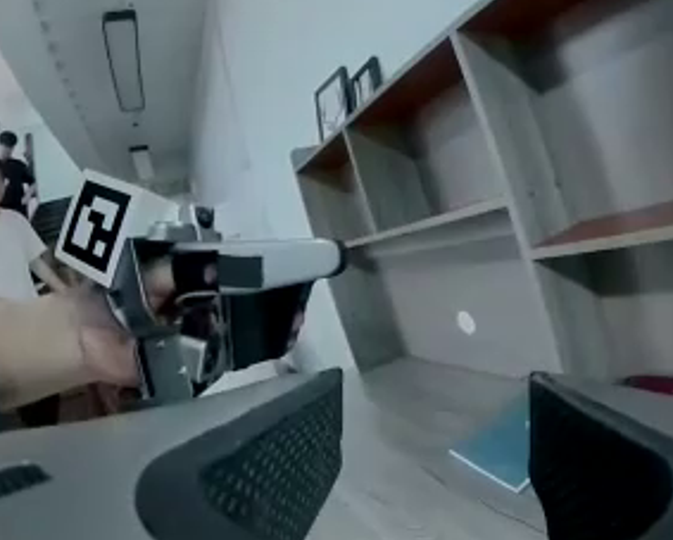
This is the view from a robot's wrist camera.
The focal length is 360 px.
(1) Compare the depth of pixel [543, 184] and pixel [258, 319]; which is closer to the camera? Use a full sentence.
Solution: In the depth comparison of pixel [543, 184] and pixel [258, 319], the closer one is pixel [258, 319].
(2) I'm checking: pixel [131, 303] further than 16 centimetres from the camera? (Y/N)
Solution: Y
(3) Farther one, pixel [286, 148] or pixel [103, 93]? Use a full sentence.
Solution: Comparing pixel [286, 148] with pixel [103, 93], the object at greater depth is pixel [103, 93].
(4) how far apart pixel [543, 184] and pixel [131, 303]
Use a full sentence.
Solution: The real-world distance between pixel [543, 184] and pixel [131, 303] is approximately 41.7 centimetres.
(5) What is the range offset of pixel [388, 89] behind pixel [514, 177]? Use a full sentence.
Solution: The front-to-back separation from pixel [514, 177] back to pixel [388, 89] is 13.0 centimetres.
(6) Find the distance between pixel [103, 93] and pixel [388, 89]. Use a full sentence.
Solution: In the real scene, pixel [103, 93] and pixel [388, 89] are separated by 325.6 centimetres, point to point.
